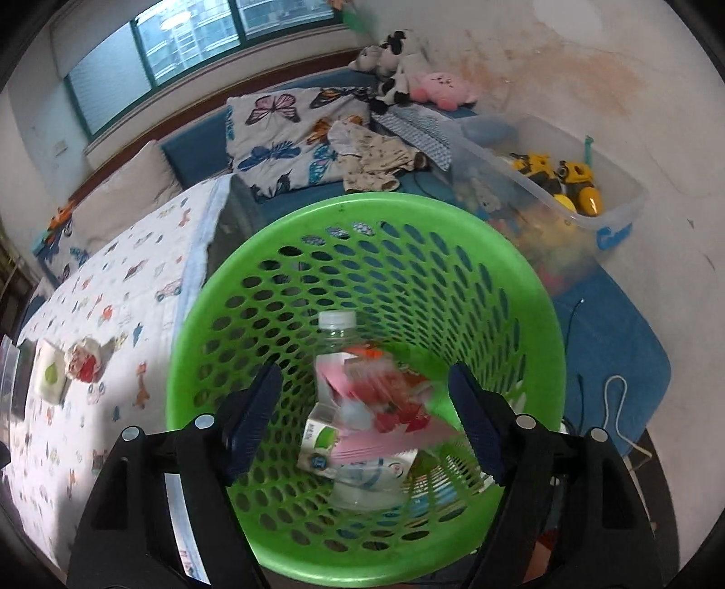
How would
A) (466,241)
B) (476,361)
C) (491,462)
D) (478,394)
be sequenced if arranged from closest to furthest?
(491,462) < (478,394) < (466,241) < (476,361)

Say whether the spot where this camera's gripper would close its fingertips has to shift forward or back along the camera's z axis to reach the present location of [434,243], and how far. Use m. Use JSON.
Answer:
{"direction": "forward", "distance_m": 0.082}

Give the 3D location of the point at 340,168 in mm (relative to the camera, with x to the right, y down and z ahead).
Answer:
(-81, -422, 883)

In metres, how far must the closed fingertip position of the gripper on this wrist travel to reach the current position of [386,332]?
0.24

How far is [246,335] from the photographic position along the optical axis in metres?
0.25

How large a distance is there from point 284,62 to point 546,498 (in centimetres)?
200.7

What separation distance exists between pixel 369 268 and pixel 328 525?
230 mm

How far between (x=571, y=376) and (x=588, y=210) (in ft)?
1.07

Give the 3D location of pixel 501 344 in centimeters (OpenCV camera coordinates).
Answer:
(9.7, 3.7, 17.8)

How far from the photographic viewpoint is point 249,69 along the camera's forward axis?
3.979 feet

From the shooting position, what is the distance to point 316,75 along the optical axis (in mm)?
940

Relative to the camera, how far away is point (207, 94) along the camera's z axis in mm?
1222

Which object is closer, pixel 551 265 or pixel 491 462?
pixel 491 462

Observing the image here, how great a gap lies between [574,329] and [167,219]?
0.80m

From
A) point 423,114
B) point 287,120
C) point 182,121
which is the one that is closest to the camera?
point 423,114

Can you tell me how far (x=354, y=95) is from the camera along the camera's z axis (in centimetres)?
92.0

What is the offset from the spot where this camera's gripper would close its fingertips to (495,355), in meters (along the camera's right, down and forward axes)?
(0.099, 0.012, 0.066)

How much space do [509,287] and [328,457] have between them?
0.21 metres

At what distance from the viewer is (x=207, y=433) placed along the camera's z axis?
0.07 m

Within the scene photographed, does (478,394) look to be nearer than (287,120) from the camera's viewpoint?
Yes

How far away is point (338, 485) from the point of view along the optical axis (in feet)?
0.67

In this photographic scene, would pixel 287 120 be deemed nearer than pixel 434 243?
No

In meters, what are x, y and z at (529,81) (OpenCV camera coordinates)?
(0.445, -0.571, 0.490)

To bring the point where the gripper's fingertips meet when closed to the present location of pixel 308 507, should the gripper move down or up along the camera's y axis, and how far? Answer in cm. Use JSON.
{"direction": "down", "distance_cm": 13.2}

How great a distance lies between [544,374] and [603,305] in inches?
22.20

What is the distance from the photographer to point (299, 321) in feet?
0.98

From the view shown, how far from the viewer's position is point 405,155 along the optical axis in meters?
0.84
